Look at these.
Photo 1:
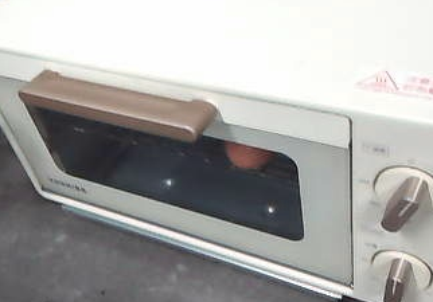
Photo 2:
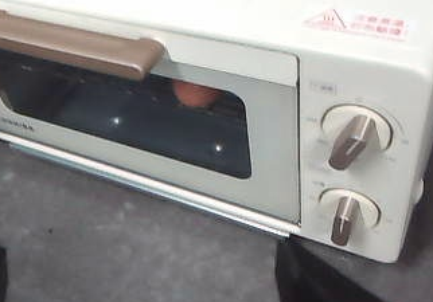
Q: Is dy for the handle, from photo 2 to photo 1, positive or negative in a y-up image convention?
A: negative
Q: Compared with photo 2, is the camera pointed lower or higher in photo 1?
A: higher
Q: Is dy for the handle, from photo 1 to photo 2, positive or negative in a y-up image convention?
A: positive
